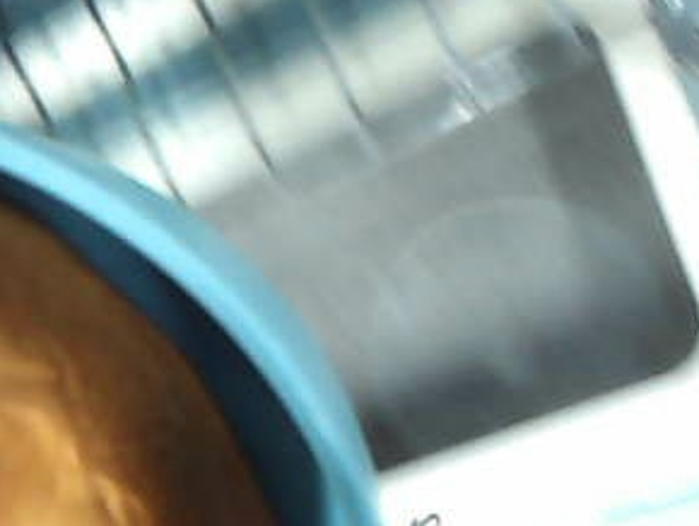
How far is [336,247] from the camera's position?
1.040 ft

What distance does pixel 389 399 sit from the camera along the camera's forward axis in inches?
12.38

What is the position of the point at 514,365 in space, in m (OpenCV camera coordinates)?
(0.046, 0.029, 0.301)

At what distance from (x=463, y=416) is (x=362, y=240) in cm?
5.9

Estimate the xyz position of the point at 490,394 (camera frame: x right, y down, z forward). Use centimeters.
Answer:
(4.0, 3.7, 30.4)

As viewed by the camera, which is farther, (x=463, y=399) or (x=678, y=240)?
(x=463, y=399)

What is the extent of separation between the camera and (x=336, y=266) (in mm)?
317

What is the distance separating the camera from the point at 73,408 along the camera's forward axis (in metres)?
0.12

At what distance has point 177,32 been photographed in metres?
0.28

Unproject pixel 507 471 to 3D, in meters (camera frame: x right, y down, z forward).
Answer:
(0.045, 0.059, 0.302)

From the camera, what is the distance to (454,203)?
0.30 metres

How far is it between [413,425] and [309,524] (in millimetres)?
179

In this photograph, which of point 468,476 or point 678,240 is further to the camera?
point 468,476

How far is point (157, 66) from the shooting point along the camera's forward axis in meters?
0.29

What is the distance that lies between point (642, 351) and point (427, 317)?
6.1cm

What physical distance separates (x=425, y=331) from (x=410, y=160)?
49mm

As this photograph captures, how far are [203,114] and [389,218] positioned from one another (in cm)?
6.0

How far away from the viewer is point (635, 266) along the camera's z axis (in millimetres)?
288

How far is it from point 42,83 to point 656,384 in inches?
7.10

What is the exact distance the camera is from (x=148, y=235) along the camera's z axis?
104 millimetres
